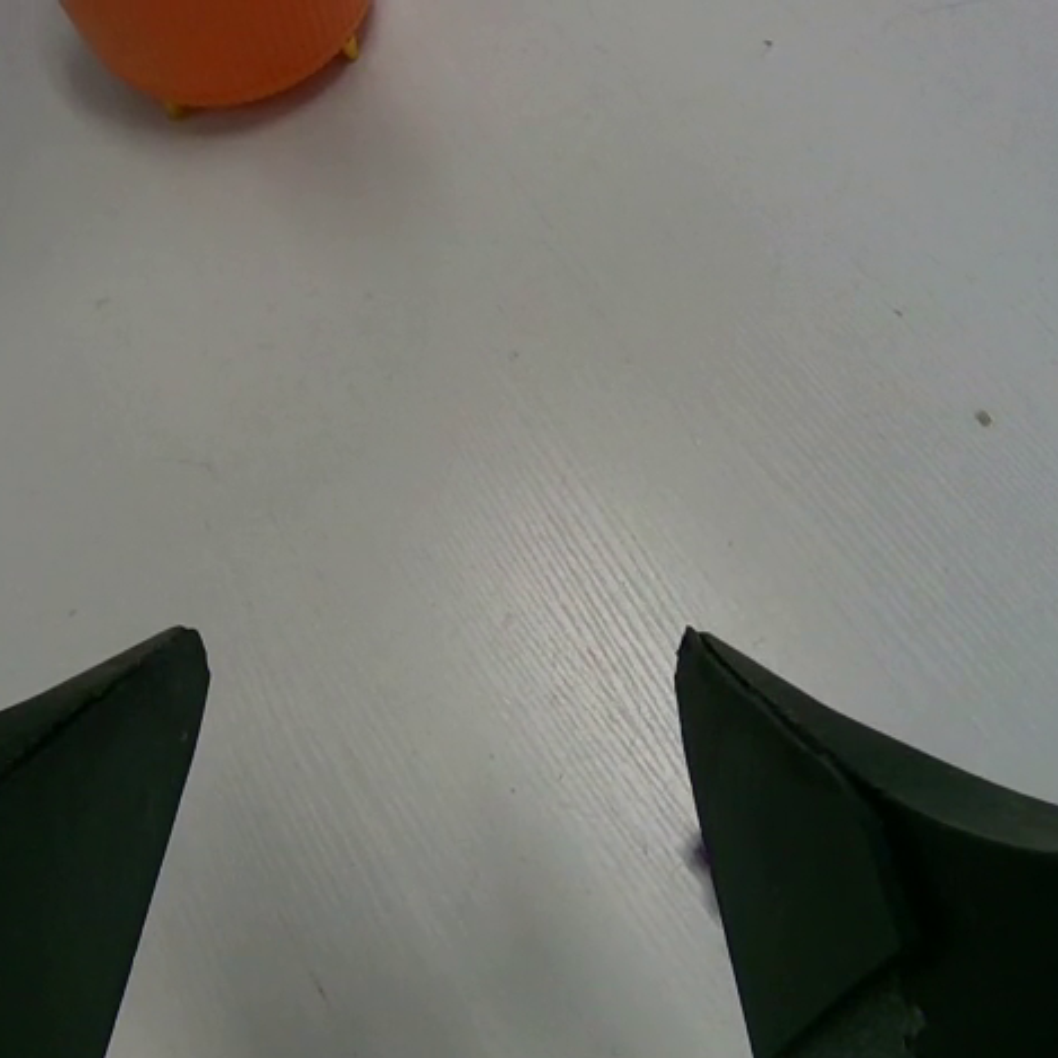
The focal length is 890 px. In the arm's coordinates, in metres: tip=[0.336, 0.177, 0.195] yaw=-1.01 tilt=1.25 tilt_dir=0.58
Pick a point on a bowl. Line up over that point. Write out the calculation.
Bowl: pixel (217, 46)
Spot straight below the gripper: (488, 779)
Offset right in the picture ≈ -0.113 m
Offset up in the picture ≈ 0.295 m
Picture right, in the arm's axes = (cos(yaw), sin(yaw)) = (cos(-1.01), sin(-1.01)) = (0.532, -0.847)
Picture up, in the arm's axes = (-sin(yaw), cos(yaw)) = (0.847, 0.532)
Move = offset right × picture right + offset up × picture up = -0.113 × (0.532, -0.847) + 0.295 × (0.847, 0.532) = (0.190, 0.253) m
Target = tip + move = (0.336, 0.177) + (0.190, 0.253) = (0.526, 0.430) m
Length of the move = √(0.190² + 0.253²) = 0.316 m
Lined up already (within 0.02 m)? 0.316 ≥ 0.02, so no
